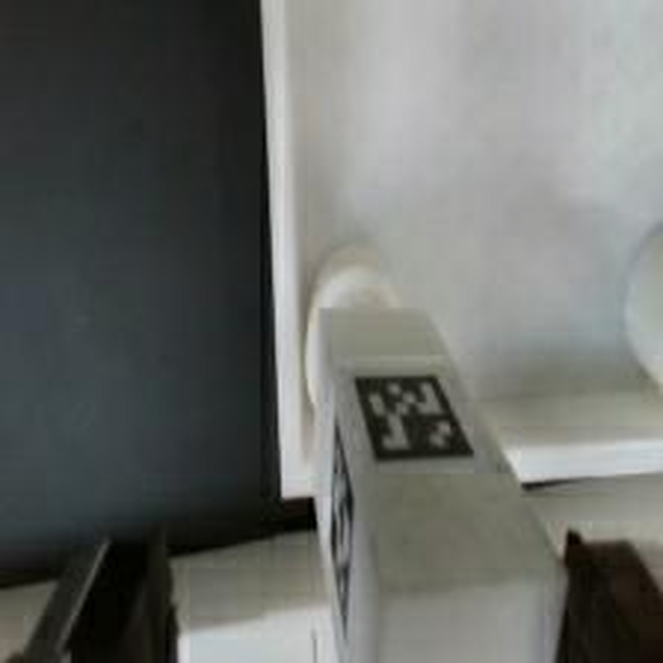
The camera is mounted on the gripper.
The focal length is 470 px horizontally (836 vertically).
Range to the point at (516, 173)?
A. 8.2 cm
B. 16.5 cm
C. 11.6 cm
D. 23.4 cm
B
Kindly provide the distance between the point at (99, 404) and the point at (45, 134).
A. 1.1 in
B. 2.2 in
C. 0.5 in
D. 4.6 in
B
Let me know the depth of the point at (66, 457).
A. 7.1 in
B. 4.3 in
A
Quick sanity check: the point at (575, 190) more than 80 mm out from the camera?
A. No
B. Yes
B
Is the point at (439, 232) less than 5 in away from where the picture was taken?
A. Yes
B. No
B
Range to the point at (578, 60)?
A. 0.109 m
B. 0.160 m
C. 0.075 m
B
